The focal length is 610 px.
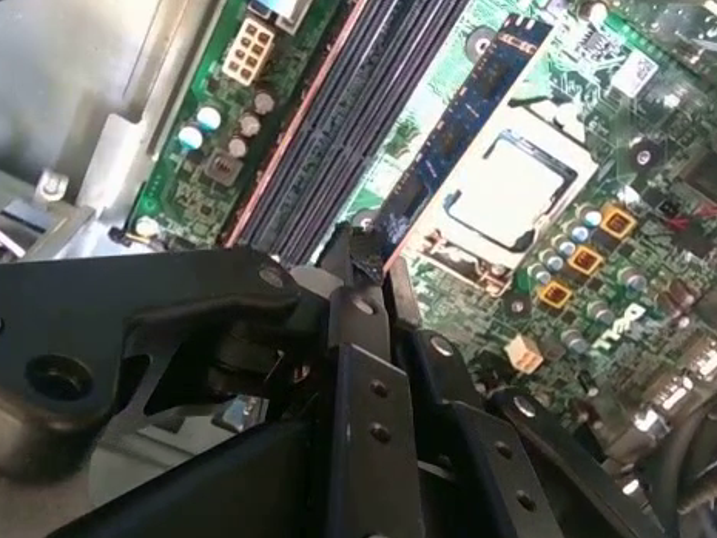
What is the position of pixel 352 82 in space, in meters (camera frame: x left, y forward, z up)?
(0.002, 0.209, 0.062)

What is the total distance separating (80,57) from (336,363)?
183mm

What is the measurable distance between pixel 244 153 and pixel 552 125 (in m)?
0.110

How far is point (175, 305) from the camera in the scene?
0.293ft

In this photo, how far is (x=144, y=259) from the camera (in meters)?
0.096

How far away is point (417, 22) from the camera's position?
20.3cm

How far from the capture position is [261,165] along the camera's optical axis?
222 millimetres

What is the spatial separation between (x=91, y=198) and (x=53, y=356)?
0.183 m

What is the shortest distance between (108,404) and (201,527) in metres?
0.017

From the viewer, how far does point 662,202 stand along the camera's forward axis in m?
0.234

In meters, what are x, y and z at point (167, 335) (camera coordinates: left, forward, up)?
(0.029, 0.090, -0.010)

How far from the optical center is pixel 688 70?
0.718ft

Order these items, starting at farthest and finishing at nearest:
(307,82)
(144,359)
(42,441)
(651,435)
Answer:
(651,435) → (307,82) → (144,359) → (42,441)

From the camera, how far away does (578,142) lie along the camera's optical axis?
22.7 centimetres

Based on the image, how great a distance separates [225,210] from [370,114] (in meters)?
0.066

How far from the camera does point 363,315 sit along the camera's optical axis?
0.400 feet

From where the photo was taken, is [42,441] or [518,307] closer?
[42,441]

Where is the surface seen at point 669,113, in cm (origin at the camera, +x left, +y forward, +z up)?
(-11.3, 22.6, 5.6)

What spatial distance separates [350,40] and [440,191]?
0.077 m

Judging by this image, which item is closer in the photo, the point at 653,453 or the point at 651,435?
the point at 653,453

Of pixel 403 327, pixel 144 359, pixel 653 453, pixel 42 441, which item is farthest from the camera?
pixel 653 453

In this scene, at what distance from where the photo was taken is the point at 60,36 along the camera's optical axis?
220 millimetres

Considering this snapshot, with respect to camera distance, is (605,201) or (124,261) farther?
(605,201)
